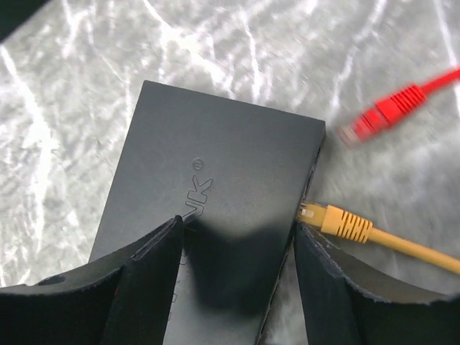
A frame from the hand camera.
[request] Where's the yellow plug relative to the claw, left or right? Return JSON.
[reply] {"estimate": "right"}
